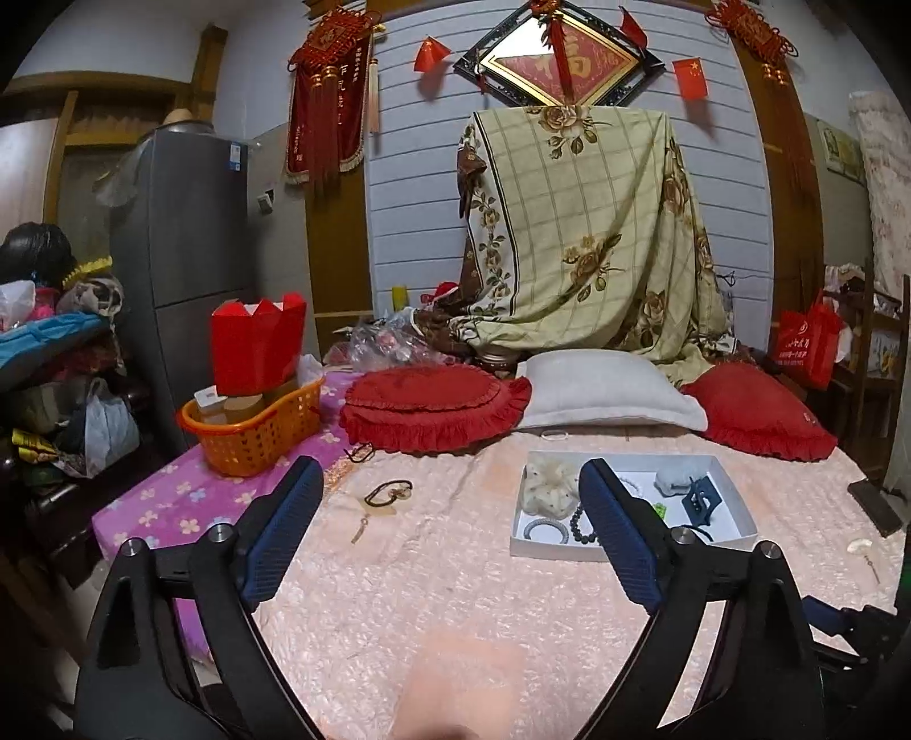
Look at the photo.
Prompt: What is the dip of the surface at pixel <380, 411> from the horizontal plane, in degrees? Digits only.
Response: 41

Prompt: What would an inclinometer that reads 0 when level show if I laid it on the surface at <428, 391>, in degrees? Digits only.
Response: 7

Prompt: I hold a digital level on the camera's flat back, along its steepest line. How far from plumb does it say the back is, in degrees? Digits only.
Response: 18

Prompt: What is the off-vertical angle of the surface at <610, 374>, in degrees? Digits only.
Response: 74

